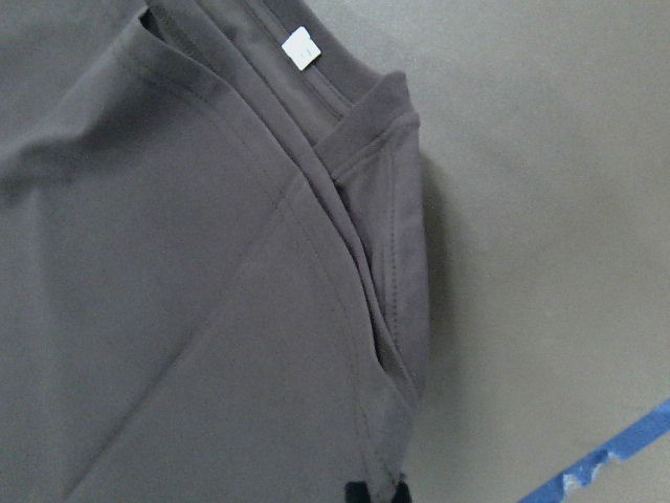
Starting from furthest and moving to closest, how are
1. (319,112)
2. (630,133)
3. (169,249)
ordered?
(169,249) → (319,112) → (630,133)

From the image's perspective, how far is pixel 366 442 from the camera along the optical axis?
20.2cm

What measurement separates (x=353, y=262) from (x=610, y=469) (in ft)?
0.45

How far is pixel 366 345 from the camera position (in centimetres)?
20.9

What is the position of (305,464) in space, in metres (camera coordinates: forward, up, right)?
(0.225, -0.100, -0.014)

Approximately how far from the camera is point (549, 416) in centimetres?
20.6

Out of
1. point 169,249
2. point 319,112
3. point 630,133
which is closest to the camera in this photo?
point 630,133

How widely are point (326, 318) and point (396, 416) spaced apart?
57 millimetres

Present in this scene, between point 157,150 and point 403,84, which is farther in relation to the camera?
point 157,150

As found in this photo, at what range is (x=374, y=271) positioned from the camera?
8.32 inches

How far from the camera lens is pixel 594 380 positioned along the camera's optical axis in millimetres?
202

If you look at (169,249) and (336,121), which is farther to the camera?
(169,249)

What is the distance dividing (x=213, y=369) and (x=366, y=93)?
0.15 meters

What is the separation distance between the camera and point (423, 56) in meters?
0.21

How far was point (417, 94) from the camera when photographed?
21.6 cm

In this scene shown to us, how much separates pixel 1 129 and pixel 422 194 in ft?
0.78

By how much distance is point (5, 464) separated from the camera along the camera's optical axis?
267mm

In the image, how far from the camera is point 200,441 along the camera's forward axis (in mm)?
244

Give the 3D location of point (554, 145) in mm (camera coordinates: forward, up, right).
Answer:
(203, 44, 91)

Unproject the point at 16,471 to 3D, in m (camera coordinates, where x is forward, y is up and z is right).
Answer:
(0.266, -0.122, -0.177)

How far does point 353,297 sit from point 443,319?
4.1 centimetres

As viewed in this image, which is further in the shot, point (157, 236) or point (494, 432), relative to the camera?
point (157, 236)

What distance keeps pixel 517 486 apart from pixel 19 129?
0.31 meters
